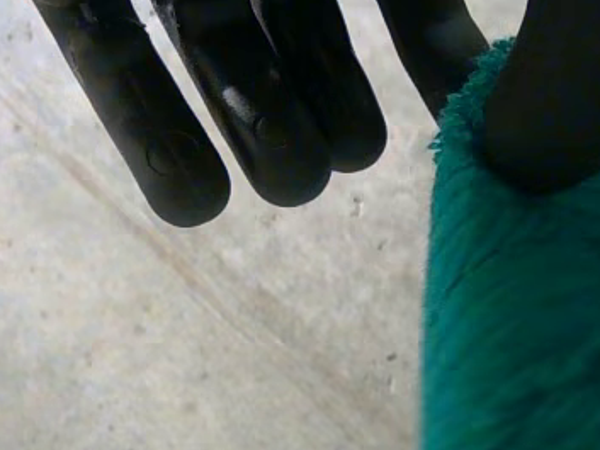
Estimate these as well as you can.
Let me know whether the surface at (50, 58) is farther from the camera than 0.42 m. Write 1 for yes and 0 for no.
1
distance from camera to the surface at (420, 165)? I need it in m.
0.78 m.
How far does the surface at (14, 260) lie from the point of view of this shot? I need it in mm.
732 mm.
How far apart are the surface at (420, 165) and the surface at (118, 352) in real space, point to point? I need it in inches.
15 in.
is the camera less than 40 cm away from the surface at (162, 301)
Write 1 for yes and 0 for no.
0
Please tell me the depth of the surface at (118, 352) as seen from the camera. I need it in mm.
684 mm.
